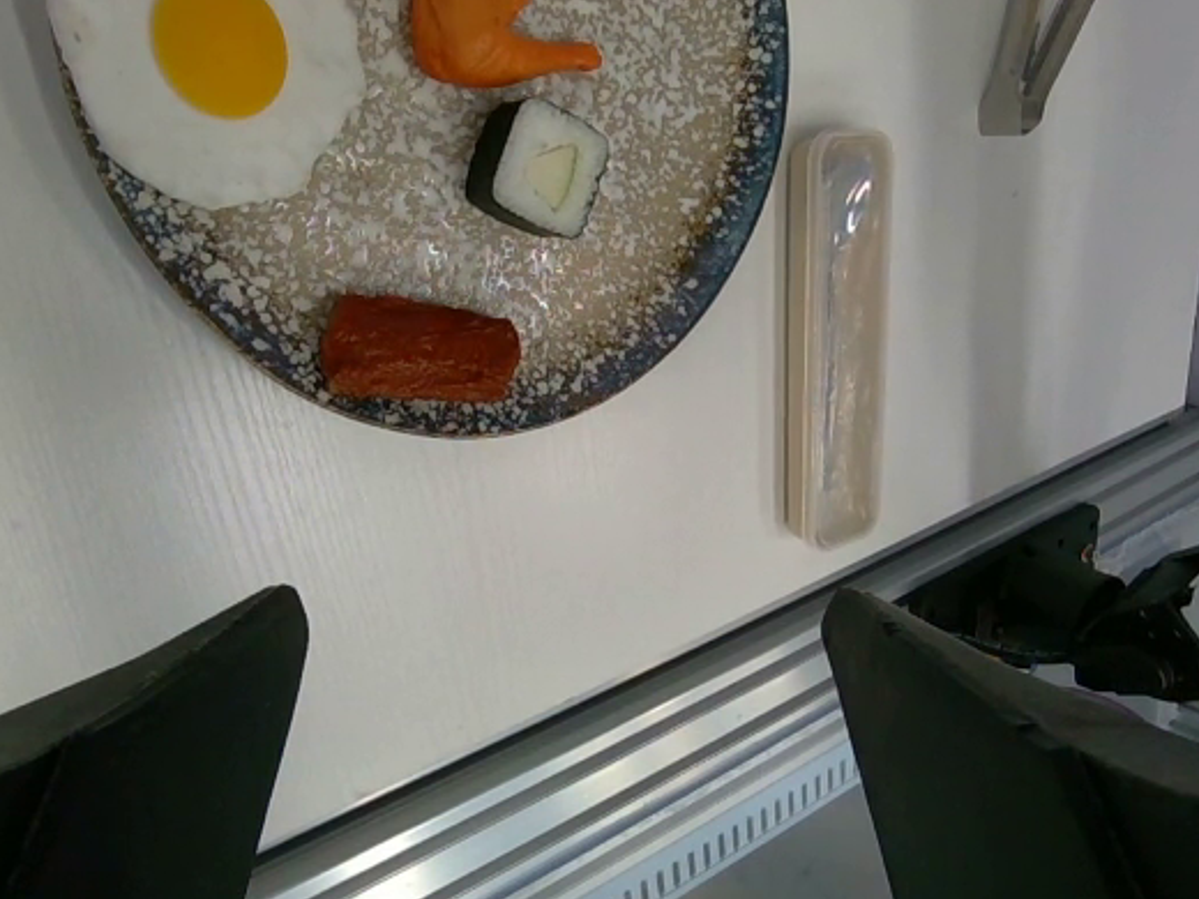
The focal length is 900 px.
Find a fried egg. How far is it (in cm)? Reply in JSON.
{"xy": [206, 44], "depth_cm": 25.8}
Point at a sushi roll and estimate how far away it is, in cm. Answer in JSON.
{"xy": [540, 160], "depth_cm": 31.6}
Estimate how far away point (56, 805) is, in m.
0.08
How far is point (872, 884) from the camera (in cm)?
62.1
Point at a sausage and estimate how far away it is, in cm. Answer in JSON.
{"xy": [390, 346], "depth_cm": 30.5}
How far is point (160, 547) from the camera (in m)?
0.30
